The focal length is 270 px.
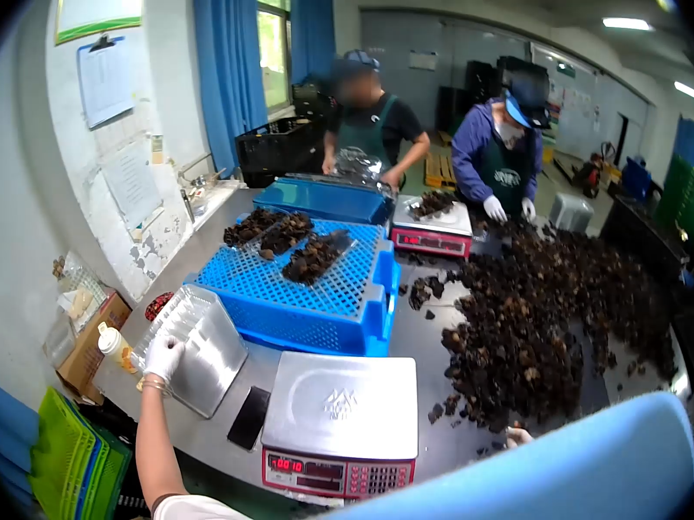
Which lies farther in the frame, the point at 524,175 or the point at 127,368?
the point at 524,175

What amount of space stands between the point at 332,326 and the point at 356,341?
66mm

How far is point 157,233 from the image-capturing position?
0.878m

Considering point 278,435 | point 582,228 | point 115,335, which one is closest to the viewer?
point 278,435

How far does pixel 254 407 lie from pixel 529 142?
1456mm

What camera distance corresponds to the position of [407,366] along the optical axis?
1.691ft

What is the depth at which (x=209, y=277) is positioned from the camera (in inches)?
26.06

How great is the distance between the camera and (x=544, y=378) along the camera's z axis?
18.32 inches

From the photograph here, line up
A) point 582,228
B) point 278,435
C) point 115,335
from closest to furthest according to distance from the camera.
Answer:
1. point 278,435
2. point 115,335
3. point 582,228

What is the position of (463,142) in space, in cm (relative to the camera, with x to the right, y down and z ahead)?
(52.1, -53.0, 103.0)

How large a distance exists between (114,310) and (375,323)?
983 mm

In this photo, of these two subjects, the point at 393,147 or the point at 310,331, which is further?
the point at 393,147

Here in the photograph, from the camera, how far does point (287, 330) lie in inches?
24.88

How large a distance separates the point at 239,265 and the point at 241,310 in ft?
0.417

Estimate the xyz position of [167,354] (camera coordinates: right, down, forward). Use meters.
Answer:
(-0.303, 0.157, 0.353)

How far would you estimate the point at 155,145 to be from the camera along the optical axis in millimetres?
801

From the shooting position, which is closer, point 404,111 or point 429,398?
point 429,398

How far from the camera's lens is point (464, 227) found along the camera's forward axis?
2.983ft

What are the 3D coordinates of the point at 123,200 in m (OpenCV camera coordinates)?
(-0.811, -0.222, 0.697)

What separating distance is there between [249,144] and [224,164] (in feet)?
1.094

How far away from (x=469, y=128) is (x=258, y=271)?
40.57 inches

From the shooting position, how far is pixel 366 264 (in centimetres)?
67.3

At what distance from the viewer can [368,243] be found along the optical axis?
0.729 meters
